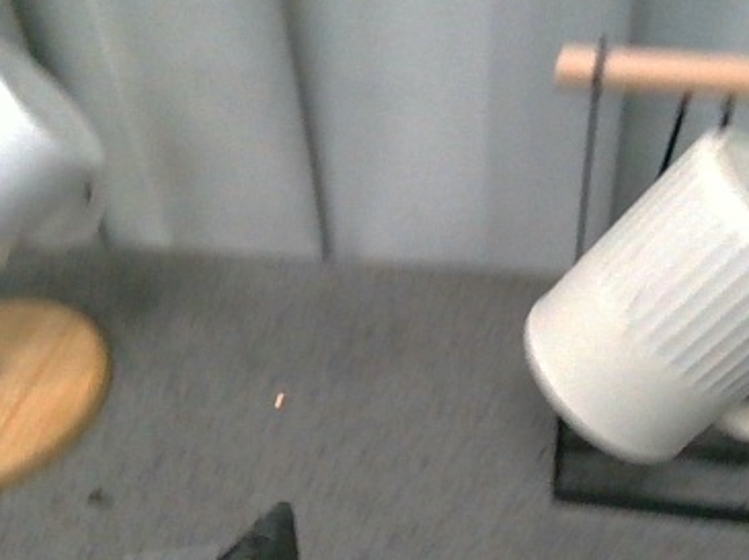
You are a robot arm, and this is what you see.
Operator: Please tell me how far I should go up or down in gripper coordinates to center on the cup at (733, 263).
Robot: Down 33 mm
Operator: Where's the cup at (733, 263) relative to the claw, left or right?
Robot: Right
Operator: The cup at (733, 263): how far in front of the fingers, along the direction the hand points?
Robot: About 149 mm
